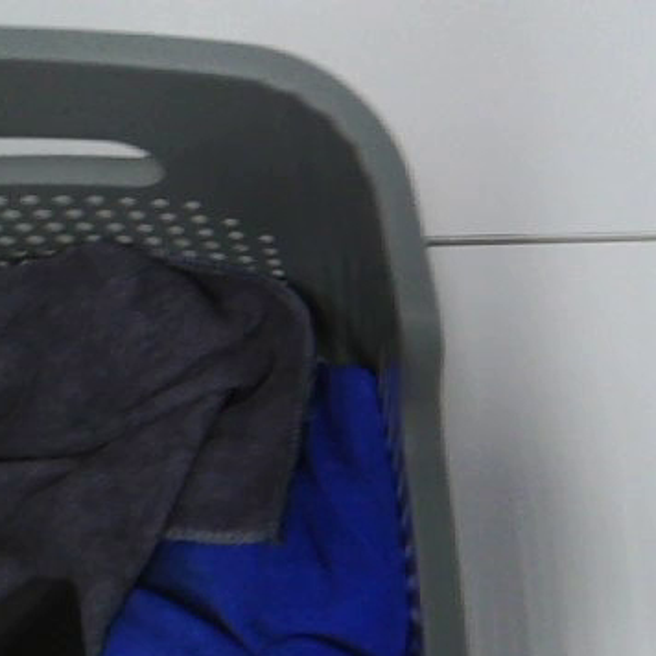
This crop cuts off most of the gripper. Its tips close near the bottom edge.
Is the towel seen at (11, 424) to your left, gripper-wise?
yep

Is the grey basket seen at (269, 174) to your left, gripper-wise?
yep

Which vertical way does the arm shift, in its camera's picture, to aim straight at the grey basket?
up

